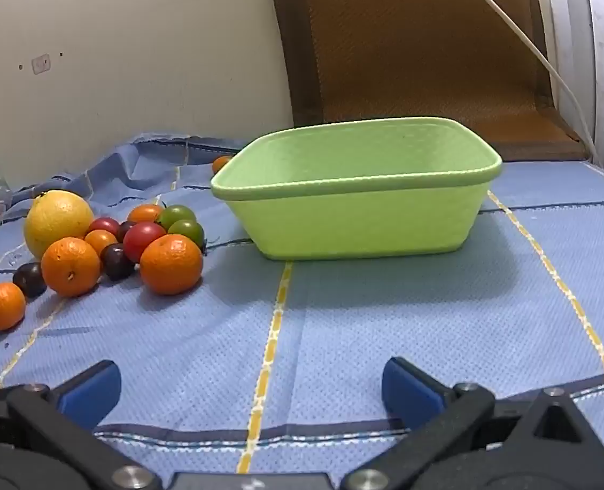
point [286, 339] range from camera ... 7 inches
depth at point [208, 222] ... 13 inches
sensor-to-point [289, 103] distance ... 20 inches
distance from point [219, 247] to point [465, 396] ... 9 inches
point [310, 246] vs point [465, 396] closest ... point [465, 396]
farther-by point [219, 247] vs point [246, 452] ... 6 inches
